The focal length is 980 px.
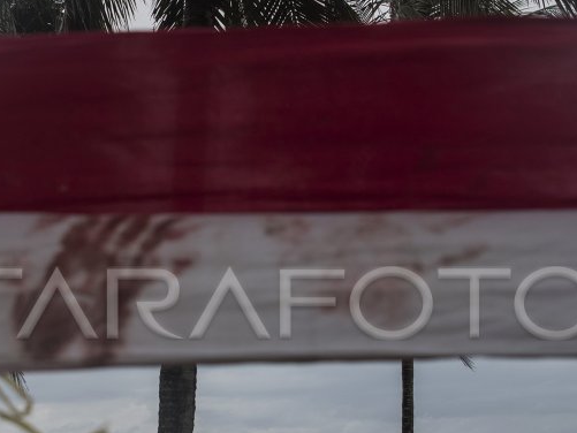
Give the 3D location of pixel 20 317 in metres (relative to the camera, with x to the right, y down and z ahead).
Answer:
(-0.46, 0.17, 1.64)

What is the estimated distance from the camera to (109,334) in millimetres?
1611

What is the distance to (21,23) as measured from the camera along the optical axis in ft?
36.5

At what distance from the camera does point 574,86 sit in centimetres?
186

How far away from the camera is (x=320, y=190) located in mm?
1769

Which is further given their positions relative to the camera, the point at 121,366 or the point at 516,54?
the point at 516,54

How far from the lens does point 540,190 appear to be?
179 centimetres

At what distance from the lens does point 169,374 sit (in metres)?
8.22

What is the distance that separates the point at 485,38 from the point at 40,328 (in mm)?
976

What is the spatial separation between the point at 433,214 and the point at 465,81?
0.27 meters

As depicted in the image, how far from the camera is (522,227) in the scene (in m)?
1.78

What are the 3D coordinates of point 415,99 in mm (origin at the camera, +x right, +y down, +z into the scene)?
(226, -209, 1834)

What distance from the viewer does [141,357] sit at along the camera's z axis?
5.22 ft

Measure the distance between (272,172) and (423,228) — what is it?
285 mm

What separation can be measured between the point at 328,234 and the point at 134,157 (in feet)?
1.26

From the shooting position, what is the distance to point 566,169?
1.81 m

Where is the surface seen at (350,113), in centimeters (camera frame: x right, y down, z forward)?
(11, -19, 182)

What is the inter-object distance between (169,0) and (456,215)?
8631 mm

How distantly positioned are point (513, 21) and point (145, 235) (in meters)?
0.82
